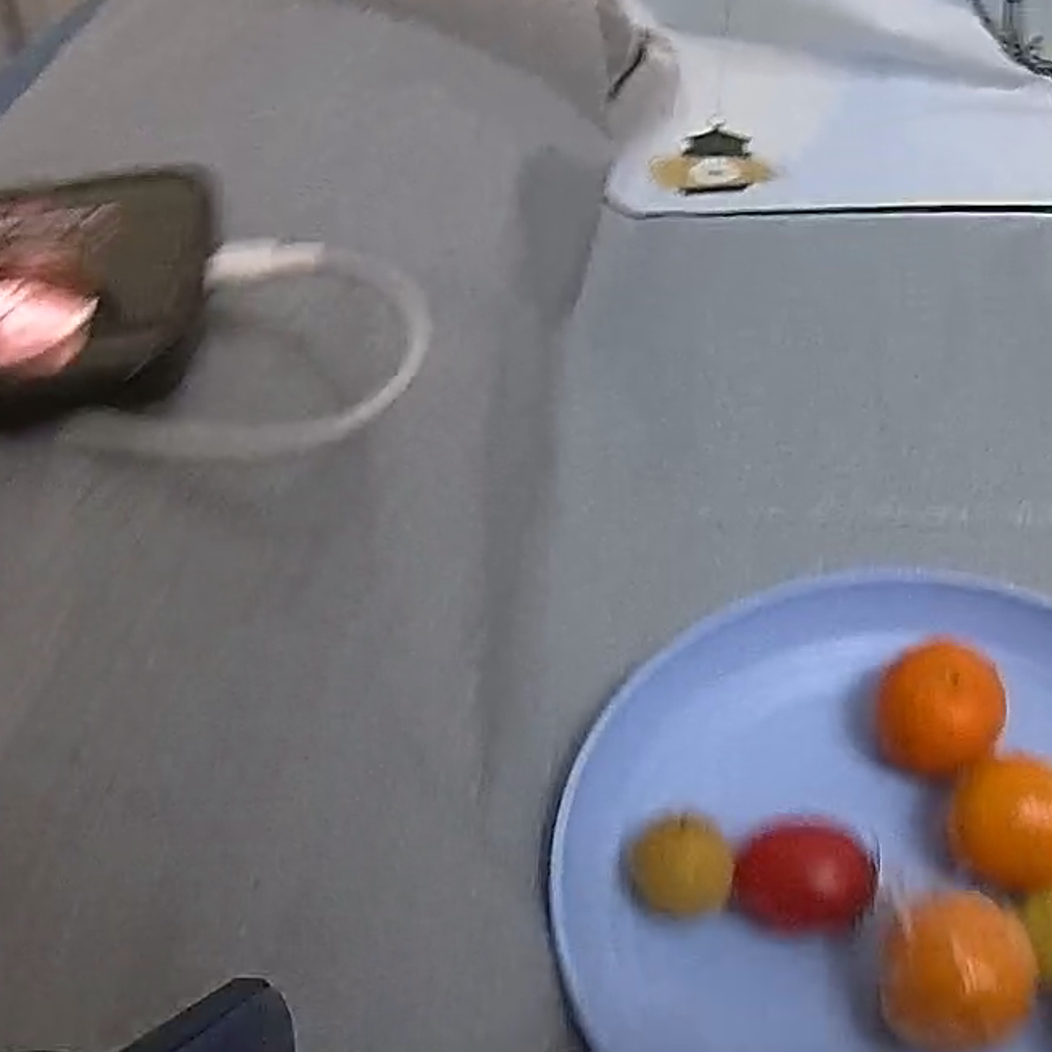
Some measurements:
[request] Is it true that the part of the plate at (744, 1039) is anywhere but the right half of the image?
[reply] no
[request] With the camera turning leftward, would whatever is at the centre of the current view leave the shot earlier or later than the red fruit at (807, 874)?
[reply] later
